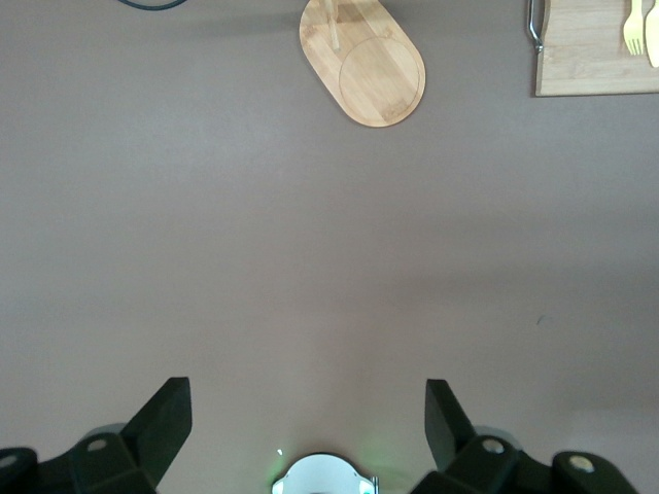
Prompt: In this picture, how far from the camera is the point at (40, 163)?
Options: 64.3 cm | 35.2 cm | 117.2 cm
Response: 64.3 cm

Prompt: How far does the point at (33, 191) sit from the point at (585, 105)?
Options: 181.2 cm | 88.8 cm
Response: 88.8 cm

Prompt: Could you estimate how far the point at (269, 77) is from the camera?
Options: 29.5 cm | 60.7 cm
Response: 60.7 cm

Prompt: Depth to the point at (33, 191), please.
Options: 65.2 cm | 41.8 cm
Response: 65.2 cm

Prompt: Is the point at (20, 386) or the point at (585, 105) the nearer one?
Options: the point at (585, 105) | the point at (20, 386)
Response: the point at (585, 105)

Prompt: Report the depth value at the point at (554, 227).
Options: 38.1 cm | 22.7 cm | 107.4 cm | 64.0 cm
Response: 64.0 cm

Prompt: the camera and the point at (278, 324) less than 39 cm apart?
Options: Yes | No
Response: No

